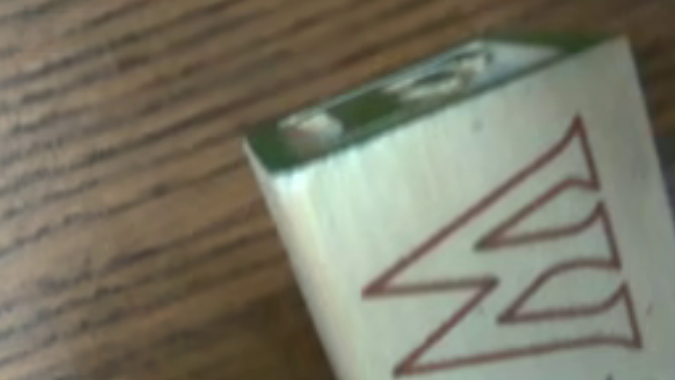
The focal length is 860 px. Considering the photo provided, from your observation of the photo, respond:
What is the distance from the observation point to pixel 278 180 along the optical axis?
0.07 metres

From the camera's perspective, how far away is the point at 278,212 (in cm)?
7.2

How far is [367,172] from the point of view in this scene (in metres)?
0.07

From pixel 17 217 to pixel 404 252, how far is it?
0.154 feet

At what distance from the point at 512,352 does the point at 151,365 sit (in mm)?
45

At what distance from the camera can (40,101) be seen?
91 mm

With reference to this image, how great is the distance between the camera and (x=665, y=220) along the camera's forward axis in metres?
0.07

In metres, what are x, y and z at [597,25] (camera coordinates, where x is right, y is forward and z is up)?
(0.028, 0.101, 0.018)

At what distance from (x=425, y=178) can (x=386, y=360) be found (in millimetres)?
15

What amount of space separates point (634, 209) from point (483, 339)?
0.01 m

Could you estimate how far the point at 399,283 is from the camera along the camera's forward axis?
70mm

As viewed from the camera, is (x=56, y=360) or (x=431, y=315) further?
(x=56, y=360)

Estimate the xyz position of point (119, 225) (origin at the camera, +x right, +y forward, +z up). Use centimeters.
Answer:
(-2.5, 9.5, -0.4)

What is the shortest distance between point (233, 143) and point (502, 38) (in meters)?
0.03

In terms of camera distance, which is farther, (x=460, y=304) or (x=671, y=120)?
(x=671, y=120)

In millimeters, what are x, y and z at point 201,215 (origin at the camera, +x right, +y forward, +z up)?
(-16, 97, -3)

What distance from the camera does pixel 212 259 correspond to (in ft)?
0.32

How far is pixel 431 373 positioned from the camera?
0.07 m

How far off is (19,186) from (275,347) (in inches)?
1.38

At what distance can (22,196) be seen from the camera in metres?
0.09
